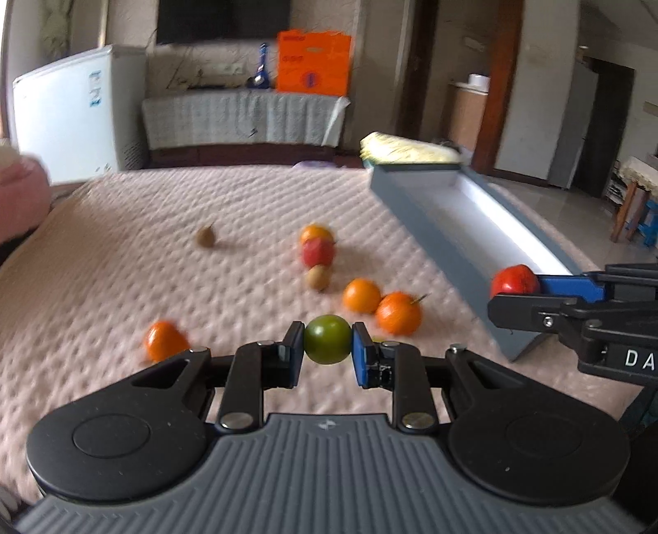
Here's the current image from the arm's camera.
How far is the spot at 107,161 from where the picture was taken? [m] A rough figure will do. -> 1.36 m, roughly.
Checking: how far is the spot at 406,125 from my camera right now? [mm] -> Roughly 3268 mm from the viewpoint.
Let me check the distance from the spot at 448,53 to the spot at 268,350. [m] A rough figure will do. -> roughly 3.88 m
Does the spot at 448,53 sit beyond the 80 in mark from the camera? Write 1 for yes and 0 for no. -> 1
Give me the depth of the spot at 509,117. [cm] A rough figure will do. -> 216 cm.
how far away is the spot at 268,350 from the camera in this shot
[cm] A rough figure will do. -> 11 cm from the camera.
